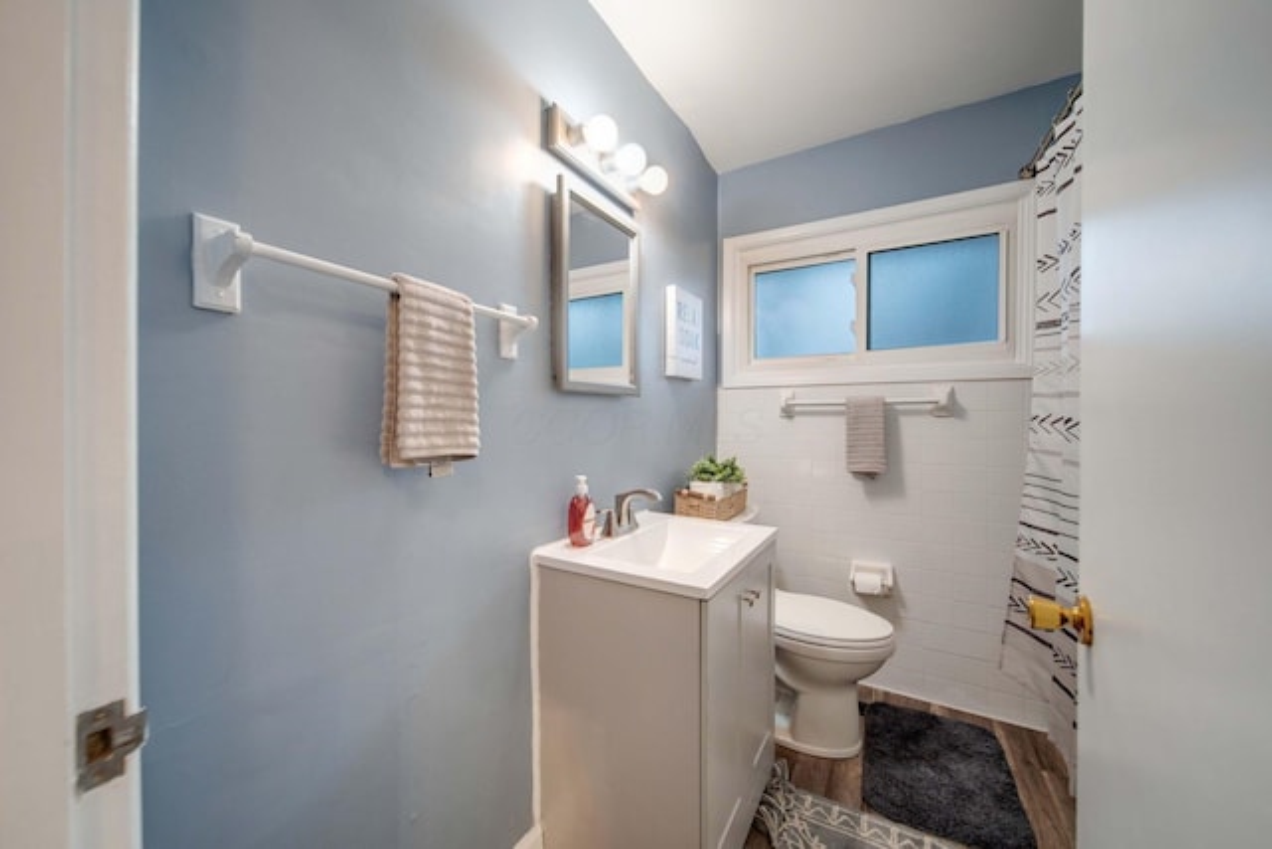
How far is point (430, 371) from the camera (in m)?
0.86
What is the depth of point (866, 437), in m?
2.00
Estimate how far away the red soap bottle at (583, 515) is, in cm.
129.0
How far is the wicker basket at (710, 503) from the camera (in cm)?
186.9
